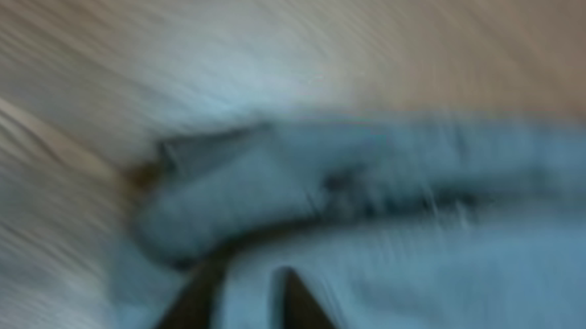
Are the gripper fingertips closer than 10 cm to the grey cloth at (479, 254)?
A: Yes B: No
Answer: B
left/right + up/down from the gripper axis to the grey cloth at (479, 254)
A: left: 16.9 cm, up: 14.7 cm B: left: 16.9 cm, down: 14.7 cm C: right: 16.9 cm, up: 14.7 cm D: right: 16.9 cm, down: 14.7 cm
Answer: D
